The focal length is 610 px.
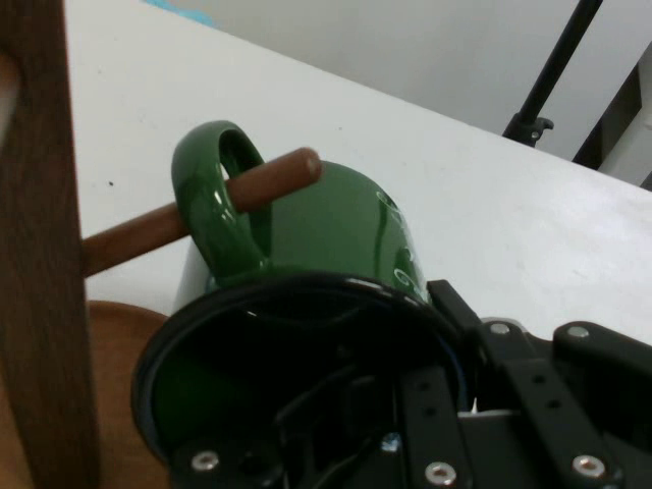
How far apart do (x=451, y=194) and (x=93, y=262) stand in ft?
1.05

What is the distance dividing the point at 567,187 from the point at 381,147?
14.8 centimetres

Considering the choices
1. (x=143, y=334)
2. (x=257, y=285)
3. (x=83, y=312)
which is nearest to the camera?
(x=257, y=285)

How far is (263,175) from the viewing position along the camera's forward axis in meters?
0.15

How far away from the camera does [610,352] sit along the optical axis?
0.14 m

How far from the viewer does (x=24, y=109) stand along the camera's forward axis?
0.359ft

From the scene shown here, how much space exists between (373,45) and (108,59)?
0.53m

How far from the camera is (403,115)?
1.588ft

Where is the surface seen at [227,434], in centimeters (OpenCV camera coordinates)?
(-1.9, 3.6, 11.8)

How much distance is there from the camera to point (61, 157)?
11.8 centimetres

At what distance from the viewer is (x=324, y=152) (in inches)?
16.88

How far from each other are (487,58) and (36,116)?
0.85 m

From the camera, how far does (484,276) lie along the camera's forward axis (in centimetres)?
38.4

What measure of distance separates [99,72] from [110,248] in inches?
12.60

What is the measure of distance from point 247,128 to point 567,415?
1.151 feet

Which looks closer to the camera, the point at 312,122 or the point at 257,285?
the point at 257,285

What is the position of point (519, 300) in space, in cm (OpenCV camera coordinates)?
(11.7, 3.4, 37.8)

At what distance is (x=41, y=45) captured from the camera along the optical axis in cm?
10.3

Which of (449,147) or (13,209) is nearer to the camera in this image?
(13,209)

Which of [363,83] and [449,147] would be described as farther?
[363,83]

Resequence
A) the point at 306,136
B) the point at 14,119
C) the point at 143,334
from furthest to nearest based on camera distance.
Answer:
the point at 306,136
the point at 143,334
the point at 14,119

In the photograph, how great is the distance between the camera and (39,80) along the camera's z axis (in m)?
0.11

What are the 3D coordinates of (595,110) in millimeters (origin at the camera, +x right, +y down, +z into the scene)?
(380, -189, 879)
